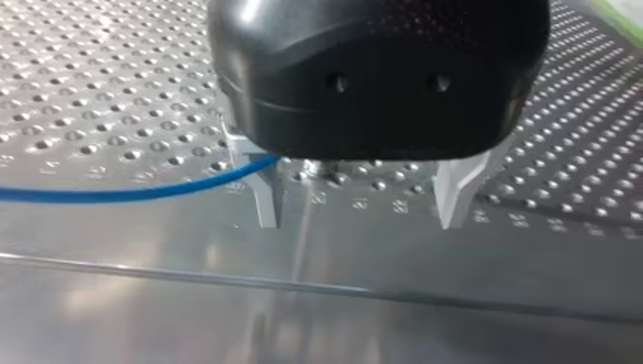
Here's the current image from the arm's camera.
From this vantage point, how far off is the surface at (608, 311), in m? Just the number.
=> 0.191
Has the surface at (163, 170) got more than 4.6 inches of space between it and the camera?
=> yes
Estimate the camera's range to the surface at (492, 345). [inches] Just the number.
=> 6.6
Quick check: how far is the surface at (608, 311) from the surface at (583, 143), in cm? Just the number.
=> 14.7
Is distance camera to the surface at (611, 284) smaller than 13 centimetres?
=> no
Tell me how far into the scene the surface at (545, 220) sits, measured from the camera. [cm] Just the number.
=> 23.1
